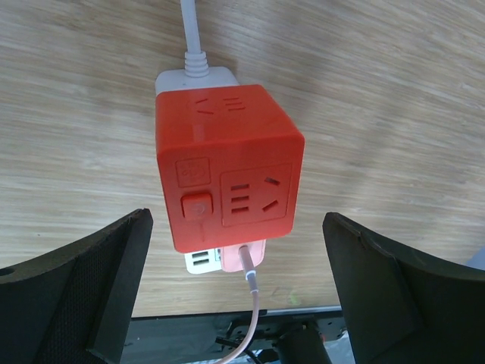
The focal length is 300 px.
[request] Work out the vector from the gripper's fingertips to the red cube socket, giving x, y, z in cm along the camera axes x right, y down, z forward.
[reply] (-0.2, -3.2, -3.7)
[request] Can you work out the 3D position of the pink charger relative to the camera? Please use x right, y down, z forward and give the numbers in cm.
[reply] (-0.8, 4.0, 17.2)
